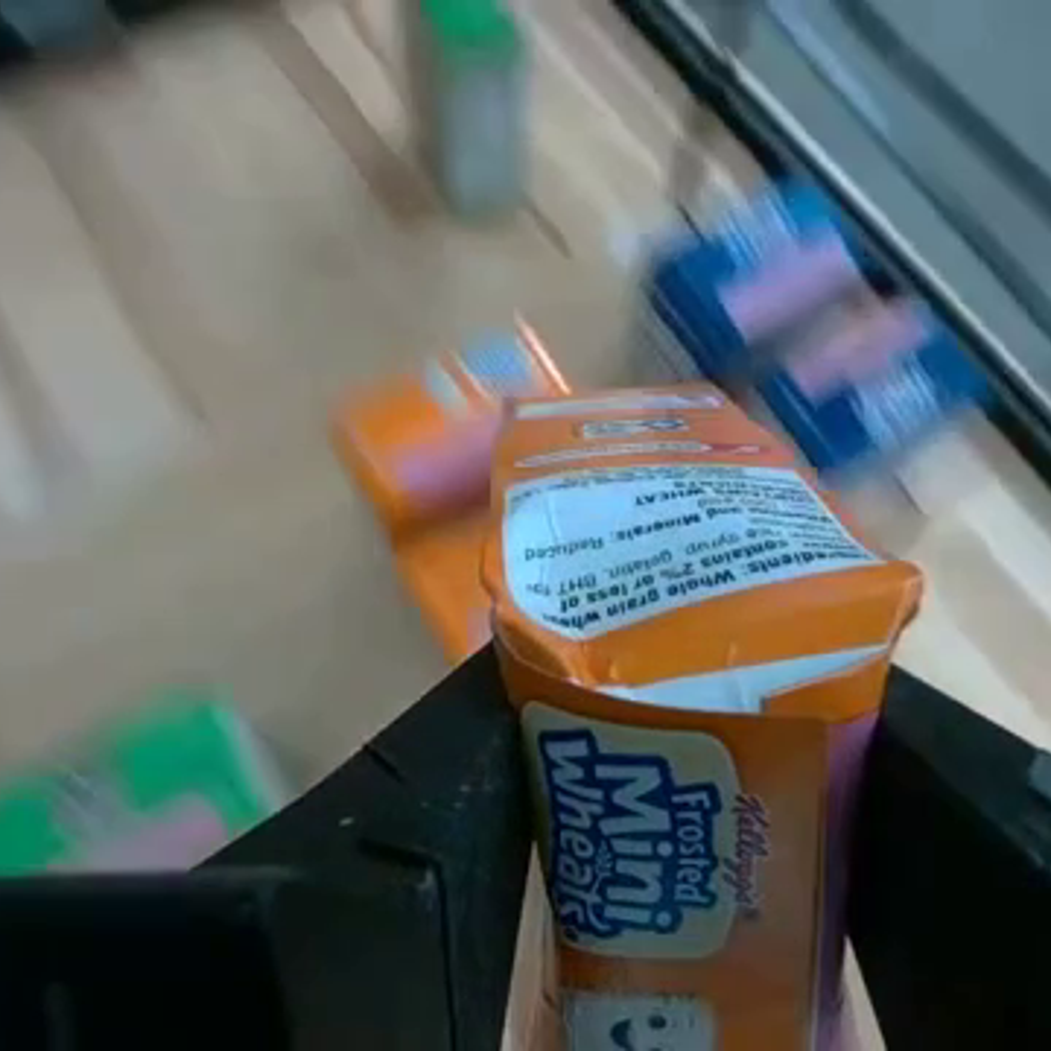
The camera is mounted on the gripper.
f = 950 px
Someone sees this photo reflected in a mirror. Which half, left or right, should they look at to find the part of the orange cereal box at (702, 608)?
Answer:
left
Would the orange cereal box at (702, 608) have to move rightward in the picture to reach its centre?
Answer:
no
